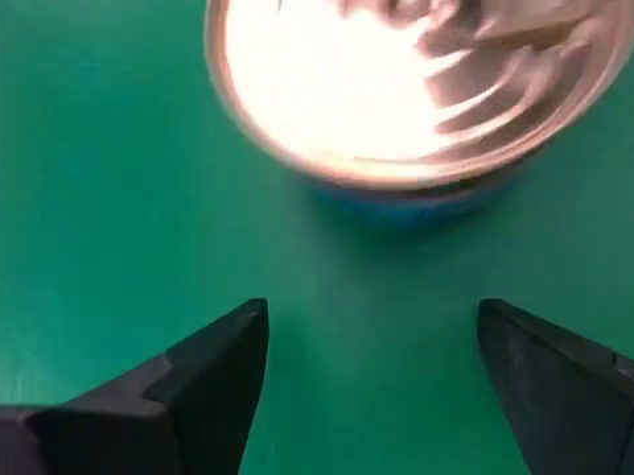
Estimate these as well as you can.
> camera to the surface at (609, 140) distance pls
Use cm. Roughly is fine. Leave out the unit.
11
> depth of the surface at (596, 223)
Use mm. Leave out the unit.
108
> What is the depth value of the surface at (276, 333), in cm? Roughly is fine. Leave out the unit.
12
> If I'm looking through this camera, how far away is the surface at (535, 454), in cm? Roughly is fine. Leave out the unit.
8
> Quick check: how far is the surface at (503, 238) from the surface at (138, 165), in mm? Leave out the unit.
113
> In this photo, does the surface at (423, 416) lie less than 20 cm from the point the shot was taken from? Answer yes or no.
Yes
